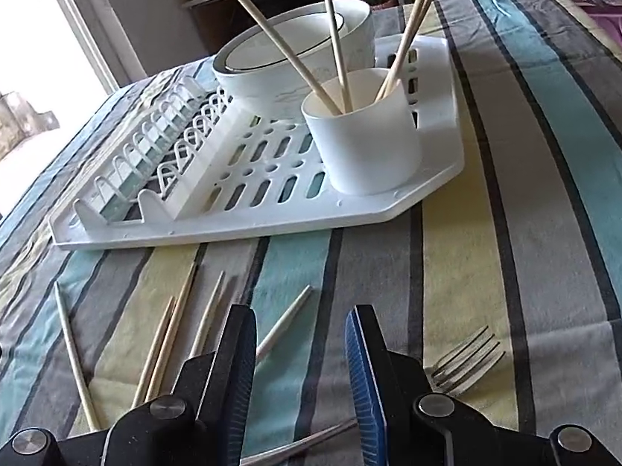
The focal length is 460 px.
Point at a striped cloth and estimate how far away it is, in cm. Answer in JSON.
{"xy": [591, 231], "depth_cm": 22.2}
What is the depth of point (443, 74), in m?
0.38
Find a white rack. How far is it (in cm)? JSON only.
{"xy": [207, 170], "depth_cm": 40.2}
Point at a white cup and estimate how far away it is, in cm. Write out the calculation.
Position in the image: (368, 147)
Edges: (319, 151), (412, 115)
Size in pixels = sqrt((412 - 319)**2 + (151 - 115)**2) = 100 px
Physical size ~ 6.3 cm
Distance = focal length * physical size / size in pixels = 460 * 6.3 / 100 = 29.0 cm
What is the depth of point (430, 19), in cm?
52.5
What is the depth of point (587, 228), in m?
0.23
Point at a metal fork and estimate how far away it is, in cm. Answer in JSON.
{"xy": [471, 358], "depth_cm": 19.6}
